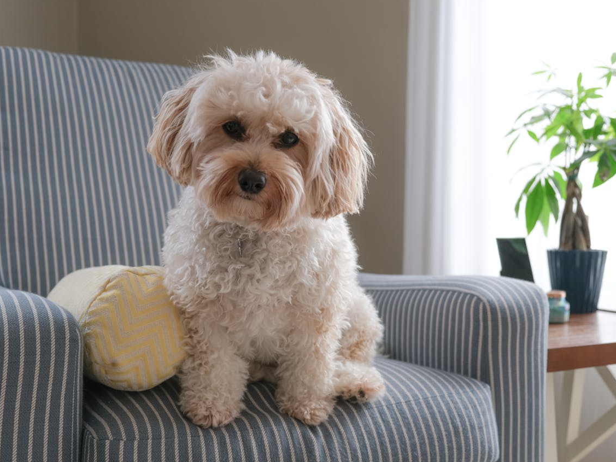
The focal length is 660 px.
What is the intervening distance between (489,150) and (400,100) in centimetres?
44

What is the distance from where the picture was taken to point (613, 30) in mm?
2180

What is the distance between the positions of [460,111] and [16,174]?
4.76ft

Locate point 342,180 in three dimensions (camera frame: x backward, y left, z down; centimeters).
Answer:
(-121, -6, -9)

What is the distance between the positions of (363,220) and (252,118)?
1620 millimetres

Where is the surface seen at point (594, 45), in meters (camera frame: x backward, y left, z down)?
(-2.22, -0.96, -0.62)

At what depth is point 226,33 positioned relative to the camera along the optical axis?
9.50ft

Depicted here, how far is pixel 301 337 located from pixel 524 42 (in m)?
1.52

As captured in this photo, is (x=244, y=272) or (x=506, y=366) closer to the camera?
(x=244, y=272)

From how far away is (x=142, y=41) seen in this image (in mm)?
3081

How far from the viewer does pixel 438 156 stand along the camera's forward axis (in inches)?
92.4

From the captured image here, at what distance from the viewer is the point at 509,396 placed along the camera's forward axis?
1.47 meters

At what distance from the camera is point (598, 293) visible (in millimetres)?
2018

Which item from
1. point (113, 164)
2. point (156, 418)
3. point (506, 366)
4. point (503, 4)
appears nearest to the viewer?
point (156, 418)

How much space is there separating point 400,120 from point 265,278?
4.97 ft

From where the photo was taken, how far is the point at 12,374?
0.99 m

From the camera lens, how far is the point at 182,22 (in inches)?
118

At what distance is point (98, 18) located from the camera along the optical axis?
3.15 m

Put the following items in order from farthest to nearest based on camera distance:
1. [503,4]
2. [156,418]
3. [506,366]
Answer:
[503,4] → [506,366] → [156,418]

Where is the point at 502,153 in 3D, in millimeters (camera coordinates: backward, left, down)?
(-2308, -677, -270)

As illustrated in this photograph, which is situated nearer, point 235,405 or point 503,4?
point 235,405

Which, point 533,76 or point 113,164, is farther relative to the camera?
point 533,76

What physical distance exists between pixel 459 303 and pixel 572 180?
730 millimetres
